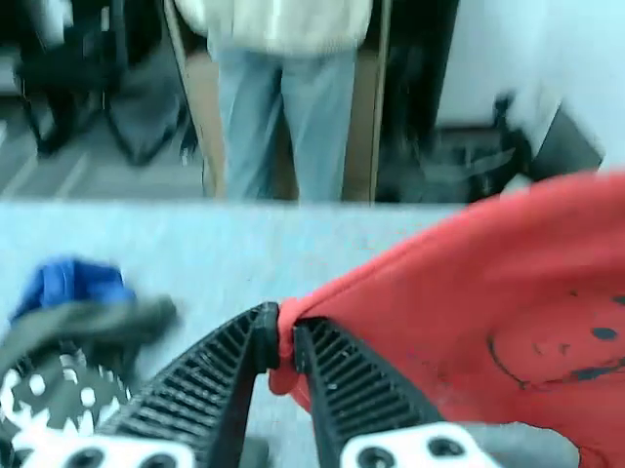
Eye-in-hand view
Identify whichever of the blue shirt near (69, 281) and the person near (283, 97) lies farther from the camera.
the person
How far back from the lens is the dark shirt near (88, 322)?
16.7 inches
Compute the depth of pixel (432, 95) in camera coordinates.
66.3 inches
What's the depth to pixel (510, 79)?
62.6 inches
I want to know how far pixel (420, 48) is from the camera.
62.3 inches
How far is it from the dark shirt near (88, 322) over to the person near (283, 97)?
28.7 inches
